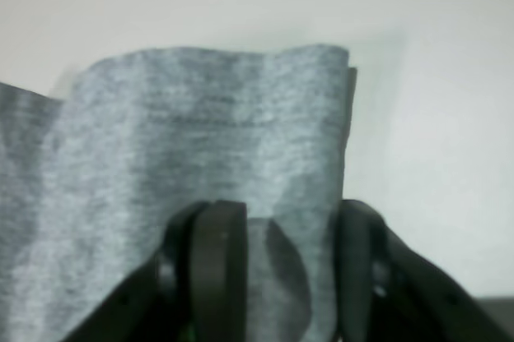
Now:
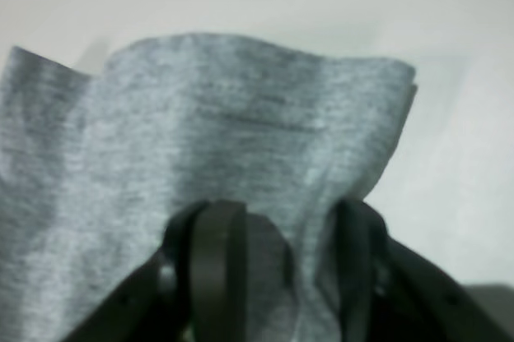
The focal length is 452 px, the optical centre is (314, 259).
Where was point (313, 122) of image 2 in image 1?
[263, 116]
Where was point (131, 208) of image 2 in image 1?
[99, 213]
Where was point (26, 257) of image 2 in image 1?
[13, 271]
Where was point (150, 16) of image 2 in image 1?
[113, 37]
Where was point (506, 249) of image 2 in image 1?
[459, 219]
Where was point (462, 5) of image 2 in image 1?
out of view
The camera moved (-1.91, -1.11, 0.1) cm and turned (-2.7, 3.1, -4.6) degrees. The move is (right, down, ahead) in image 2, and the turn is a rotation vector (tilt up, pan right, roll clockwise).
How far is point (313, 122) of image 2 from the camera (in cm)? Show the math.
In image 1: (263, 116)
Lens distortion: small
Corrected for the turn = (263, 116) rotated by (2.7, -3.1, 4.6) degrees = (250, 86)
Disparity in x = 250 - 313 = -63 px
Pixels from centre = 250 - 314 = -64 px
Depth = (focal length · move right - pixels from centre · move ahead) / disparity = (452 · (-1.91) - (-64) · 0.1) / (-63) = (-863.32 - (-6.4)) / (-63) = -856.92 / (-63) = 13.6 cm
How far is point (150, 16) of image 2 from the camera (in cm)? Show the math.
In image 1: (113, 37)
Lens distortion: small
Corrected for the turn = (113, 37) rotated by (2.7, -3.1, 4.6) degrees = (98, -14)
Disparity in x = 98 - 150 = -52 px
Pixels from centre = 98 - 314 = -216 px
Depth = (focal length · move right - pixels from centre · move ahead) / disparity = (452 · (-1.91) - (-216) · 0.1) / (-52) = (-863.32 - (-21.6)) / (-52) = -841.72 / (-52) = 16.2 cm
